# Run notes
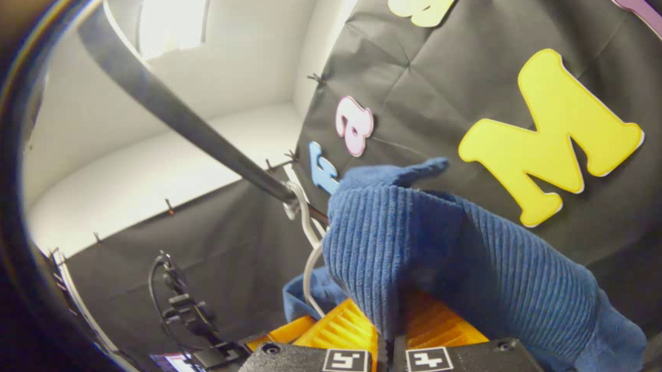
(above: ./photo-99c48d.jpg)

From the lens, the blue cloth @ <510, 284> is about 9.4 centimetres away.
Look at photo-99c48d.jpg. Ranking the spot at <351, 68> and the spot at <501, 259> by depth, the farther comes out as the spot at <351, 68>.
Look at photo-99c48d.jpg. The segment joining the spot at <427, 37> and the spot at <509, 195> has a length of 52.9 centimetres.
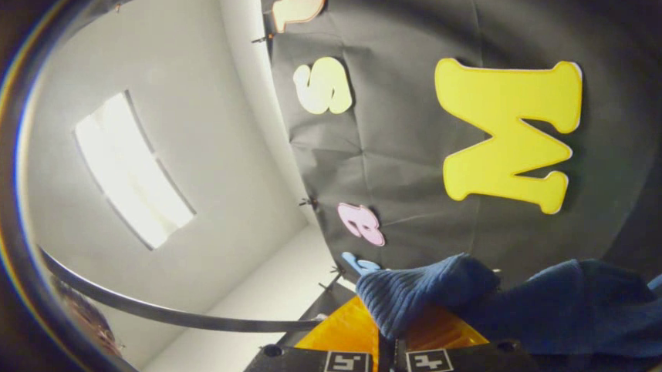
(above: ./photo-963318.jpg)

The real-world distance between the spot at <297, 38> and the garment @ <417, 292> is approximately 88.5 centimetres.
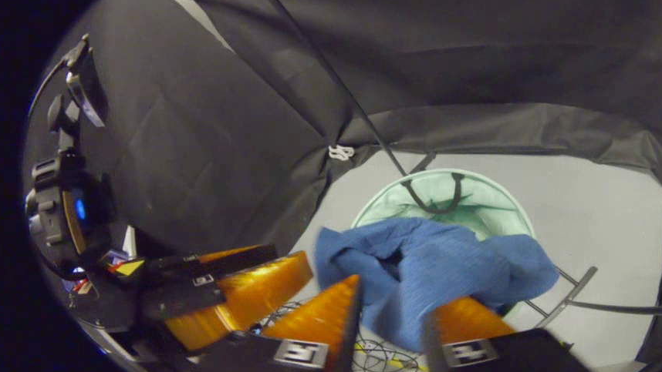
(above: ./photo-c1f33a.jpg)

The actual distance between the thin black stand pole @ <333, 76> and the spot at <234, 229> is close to 78.4 centimetres.
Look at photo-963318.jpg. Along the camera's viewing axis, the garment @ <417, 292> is 10.3 centimetres out.
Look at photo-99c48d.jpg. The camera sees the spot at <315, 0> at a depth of 146.3 centimetres.
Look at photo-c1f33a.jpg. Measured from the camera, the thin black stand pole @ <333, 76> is 47.4 centimetres away.
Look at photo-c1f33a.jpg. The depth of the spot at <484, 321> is 8.5 centimetres.
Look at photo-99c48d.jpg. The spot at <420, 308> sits 9.9 centimetres from the camera.
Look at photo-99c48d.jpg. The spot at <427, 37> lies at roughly 53.2 centimetres from the camera.
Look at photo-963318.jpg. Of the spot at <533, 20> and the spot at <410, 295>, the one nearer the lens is the spot at <410, 295>.
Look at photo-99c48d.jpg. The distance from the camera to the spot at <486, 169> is 46.5 centimetres.
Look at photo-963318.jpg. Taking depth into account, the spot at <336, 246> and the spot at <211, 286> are 167.7 centimetres apart.
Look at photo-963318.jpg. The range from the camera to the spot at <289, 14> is 65.5 centimetres.
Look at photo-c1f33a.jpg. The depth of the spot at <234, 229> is 96.6 centimetres.
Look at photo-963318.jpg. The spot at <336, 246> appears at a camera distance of 111.3 centimetres.
